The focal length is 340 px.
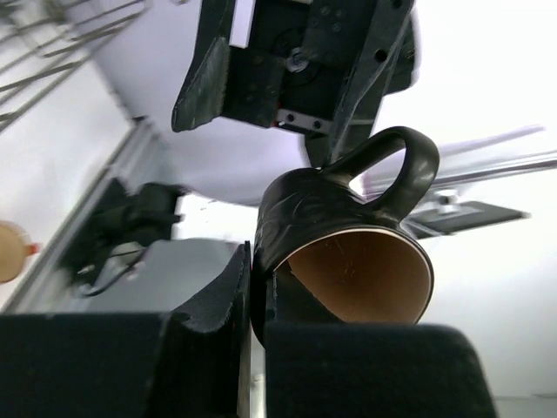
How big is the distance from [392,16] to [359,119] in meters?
0.062

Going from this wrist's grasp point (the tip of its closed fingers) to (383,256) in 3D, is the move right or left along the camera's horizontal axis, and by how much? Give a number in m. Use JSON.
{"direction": "right", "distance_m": 0.052}

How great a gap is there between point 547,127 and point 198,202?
0.730 m

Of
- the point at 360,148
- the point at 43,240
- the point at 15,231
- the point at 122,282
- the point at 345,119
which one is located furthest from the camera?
the point at 122,282

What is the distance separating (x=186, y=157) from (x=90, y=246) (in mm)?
352

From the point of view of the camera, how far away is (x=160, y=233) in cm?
50.2

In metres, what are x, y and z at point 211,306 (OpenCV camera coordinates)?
(-0.016, 0.023, 0.081)

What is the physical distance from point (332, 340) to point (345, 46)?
22.9 centimetres

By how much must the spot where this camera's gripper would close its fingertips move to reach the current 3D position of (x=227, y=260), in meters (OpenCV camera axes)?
(-0.147, 0.135, 0.903)

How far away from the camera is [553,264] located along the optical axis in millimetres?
1006

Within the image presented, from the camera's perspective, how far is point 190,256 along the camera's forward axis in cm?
83.6

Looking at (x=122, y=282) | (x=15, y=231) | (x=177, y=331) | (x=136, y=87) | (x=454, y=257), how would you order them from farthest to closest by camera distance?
(x=454, y=257) → (x=136, y=87) → (x=122, y=282) → (x=15, y=231) → (x=177, y=331)

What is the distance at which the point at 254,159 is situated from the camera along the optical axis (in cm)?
81.0

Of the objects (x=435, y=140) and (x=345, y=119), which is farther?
(x=435, y=140)

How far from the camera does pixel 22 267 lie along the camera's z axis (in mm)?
371

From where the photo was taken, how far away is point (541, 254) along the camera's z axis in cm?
98.2

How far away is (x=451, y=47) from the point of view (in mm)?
607

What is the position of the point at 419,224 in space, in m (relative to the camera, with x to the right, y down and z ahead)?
(0.307, 0.028, 0.735)

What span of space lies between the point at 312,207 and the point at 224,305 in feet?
0.176

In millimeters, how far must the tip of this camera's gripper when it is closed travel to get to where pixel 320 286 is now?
37

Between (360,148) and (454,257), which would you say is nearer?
(360,148)

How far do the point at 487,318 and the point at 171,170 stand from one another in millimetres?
1195

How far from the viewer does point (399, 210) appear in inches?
4.37

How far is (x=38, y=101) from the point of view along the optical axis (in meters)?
0.488

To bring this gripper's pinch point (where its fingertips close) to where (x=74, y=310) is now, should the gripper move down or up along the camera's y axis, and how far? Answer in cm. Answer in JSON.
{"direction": "down", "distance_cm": 12.5}

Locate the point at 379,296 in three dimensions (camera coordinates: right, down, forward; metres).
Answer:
(0.045, 0.038, 0.150)

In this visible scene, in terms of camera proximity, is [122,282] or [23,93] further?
[122,282]
